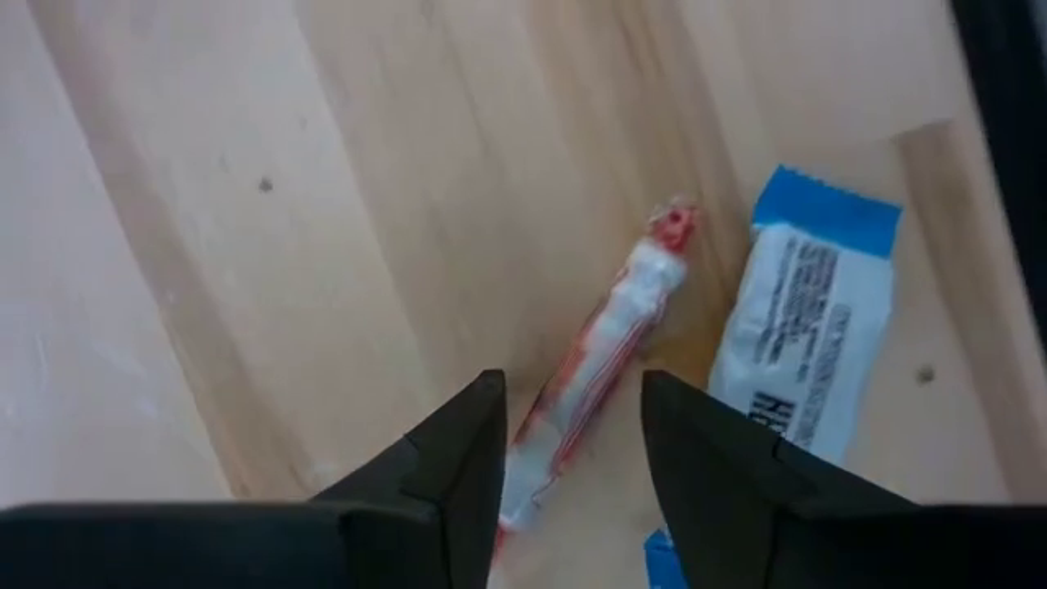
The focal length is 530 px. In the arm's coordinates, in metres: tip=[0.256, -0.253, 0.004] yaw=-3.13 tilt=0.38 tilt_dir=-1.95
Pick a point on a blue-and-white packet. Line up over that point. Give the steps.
Blue-and-white packet: at (805, 334)
Where the gripper would land: (577, 391)
Gap right in the picture ≈ 0.046 m
Gap up in the picture ≈ 0.011 m
Picture right, in the arm's axes = (cos(yaw), sin(yaw)) = (cos(-3.13), sin(-3.13)) = (-1.000, -0.012)
Picture up, in the arm's axes = (-sin(yaw), cos(yaw)) = (0.012, -1.000)
Move = gap right × picture right + gap up × picture up = 0.046 × (-1.000, -0.012) + 0.011 × (0.012, -1.000) = (-0.046, -0.012) m
Target = tip + move = (0.256, -0.253) + (-0.046, -0.012) = (0.210, -0.265) m
Length of the move = √((-0.046)² + (-0.012)²) = 0.048 m
Already lined up (within 0.02 m)? 0.048 ≥ 0.02, so no
